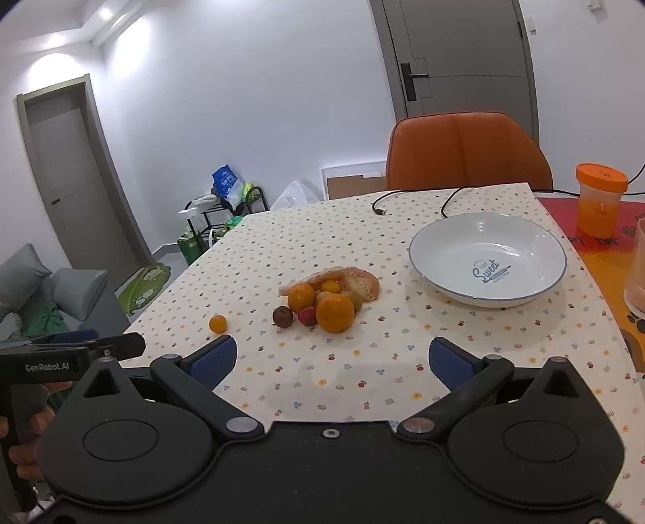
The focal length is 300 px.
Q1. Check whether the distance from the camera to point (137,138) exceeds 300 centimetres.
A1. No

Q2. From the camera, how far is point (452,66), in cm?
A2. Approximately 131.5 centimetres.

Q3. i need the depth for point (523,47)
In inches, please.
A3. About 42.9 inches.

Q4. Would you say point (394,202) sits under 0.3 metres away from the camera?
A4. No

